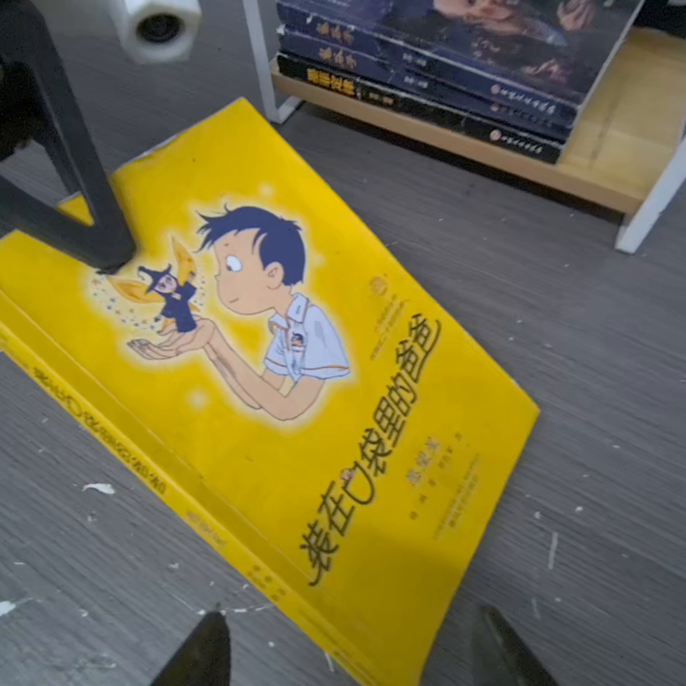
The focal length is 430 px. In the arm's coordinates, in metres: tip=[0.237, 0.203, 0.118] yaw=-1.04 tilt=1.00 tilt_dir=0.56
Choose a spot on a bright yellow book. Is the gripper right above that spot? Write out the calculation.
Bright yellow book: pixel (263, 365)
Going straight down, the gripper lands at: (356, 636)
Offset right in the picture: about -0.037 m
Offset up in the picture: about 0.090 m
Picture right, in the arm's axes = (cos(yaw), sin(yaw)) = (cos(-1.04), sin(-1.04)) = (0.506, -0.862)
Picture up, in the arm's axes = (-sin(yaw), cos(yaw)) = (0.862, 0.506)
Move = offset right * picture right + offset up * picture up = -0.037 * (0.506, -0.862) + 0.090 * (0.862, 0.506) = (0.059, 0.077) m
Target = tip + move = (0.237, 0.203) + (0.059, 0.077) = (0.296, 0.280) m
Distance to move = sqrt(0.059^2 + 0.077^2) = 0.097 m
Lined up (within 0.02 m)? 0.097 >= 0.02, so no
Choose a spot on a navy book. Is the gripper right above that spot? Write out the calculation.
Navy book: pixel (518, 48)
Going straight down, the gripper lands at: (356, 636)
Offset right in the picture: about 0.102 m
Offset up in the picture: about 0.286 m
Picture right, in the arm's axes = (cos(yaw), sin(yaw)) = (cos(-1.04), sin(-1.04)) = (0.506, -0.862)
Picture up, in the arm's axes = (-sin(yaw), cos(yaw)) = (0.862, 0.506)
Move = offset right * picture right + offset up * picture up = 0.102 * (0.506, -0.862) + 0.286 * (0.862, 0.506) = (0.298, 0.057) m
Target = tip + move = (0.237, 0.203) + (0.298, 0.057) = (0.535, 0.260) m
Distance to move = sqrt(0.298^2 + 0.057^2) = 0.303 m
Lined up (within 0.02 m)? 0.303 >= 0.02, so no
